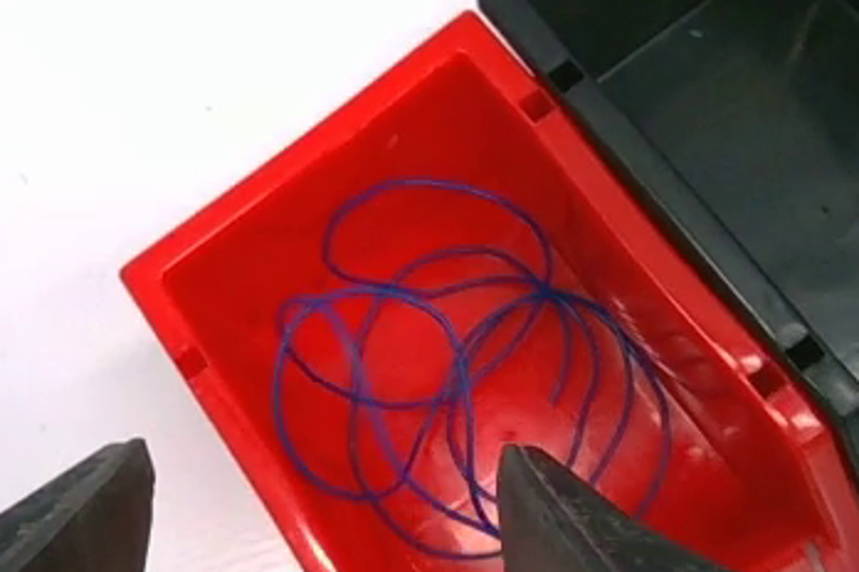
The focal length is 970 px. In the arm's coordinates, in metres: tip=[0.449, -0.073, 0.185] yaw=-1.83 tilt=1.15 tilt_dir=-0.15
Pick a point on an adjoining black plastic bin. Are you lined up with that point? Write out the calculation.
Adjoining black plastic bin: pixel (838, 35)
Going straight down, the gripper lands at: (470, 531)
Error right in the picture ~ 0.124 m
Error up in the picture ~ 0.151 m
Picture right, in the arm's axes = (cos(yaw), sin(yaw)) = (cos(-1.83), sin(-1.83)) = (-0.256, -0.967)
Picture up, in the arm's axes = (-sin(yaw), cos(yaw)) = (0.967, -0.256)
Move = error right * picture right + error up * picture up = 0.124 * (-0.256, -0.967) + 0.151 * (0.967, -0.256) = (0.114, -0.159) m
Target = tip + move = (0.449, -0.073) + (0.114, -0.159) = (0.563, -0.232) m
Distance to move = sqrt(0.114**2 + (-0.159)**2) = 0.196 m
Lined up (within 0.02 m)? 0.196 >= 0.02, so no
